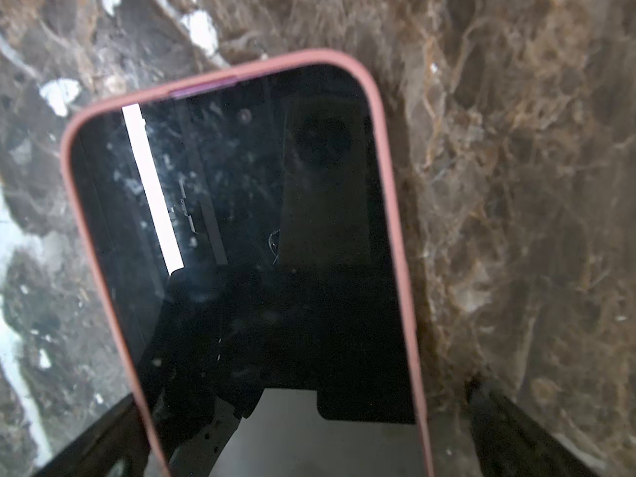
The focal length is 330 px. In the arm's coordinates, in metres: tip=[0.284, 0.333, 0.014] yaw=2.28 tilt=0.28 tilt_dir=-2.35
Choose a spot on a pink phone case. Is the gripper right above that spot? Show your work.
Pink phone case: pixel (199, 84)
Spot straight below the gripper: (309, 403)
Error right in the image ~ -0.027 m
Error up in the image ~ 0.082 m
Image right, in the arm's axes = (cos(yaw), sin(yaw)) = (cos(2.28), sin(2.28)) = (-0.651, 0.759)
Image up, in the arm's axes = (-sin(yaw), cos(yaw)) = (-0.759, -0.651)
Move = error right * image right + error up * image up = -0.027 * (-0.651, 0.759) + 0.082 * (-0.759, -0.651) = (-0.045, -0.074) m
New position = tip + move = (0.284, 0.333) + (-0.045, -0.074) = (0.239, 0.259) m
Length of the move = sqrt((-0.045)**2 + (-0.074)**2) = 0.087 m
Lined up (within 0.02 m)? 0.087 >= 0.02, so no
